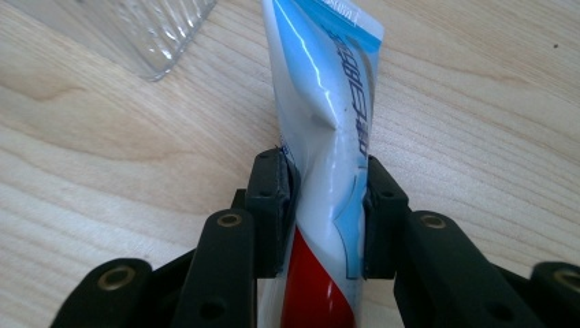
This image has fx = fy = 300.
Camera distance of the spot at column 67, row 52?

Depth: 12.4 centimetres.

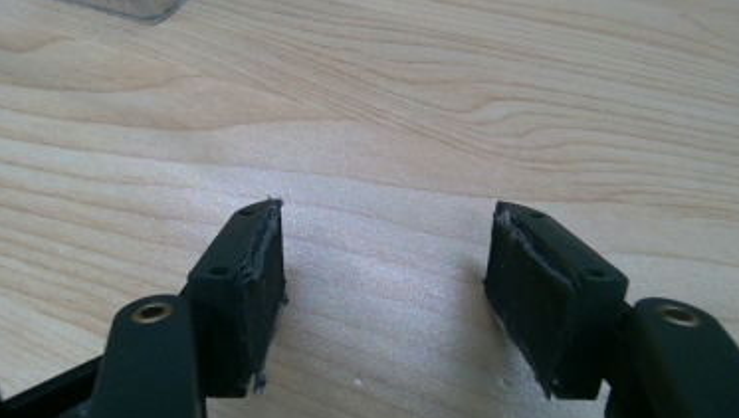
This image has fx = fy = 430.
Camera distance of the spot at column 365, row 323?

Depth: 10.4 centimetres.

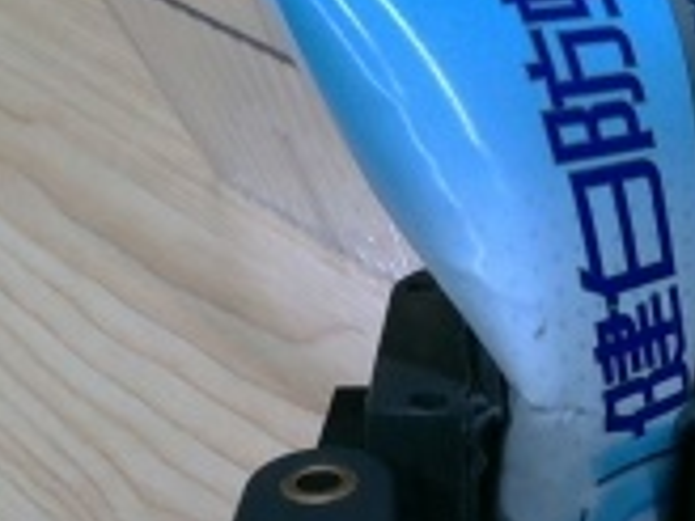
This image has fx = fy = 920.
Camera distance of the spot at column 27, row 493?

Depth: 24.2 centimetres.

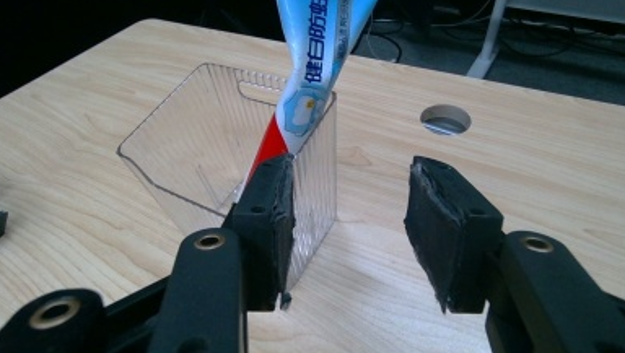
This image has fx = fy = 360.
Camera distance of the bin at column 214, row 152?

Depth: 28.8 centimetres.

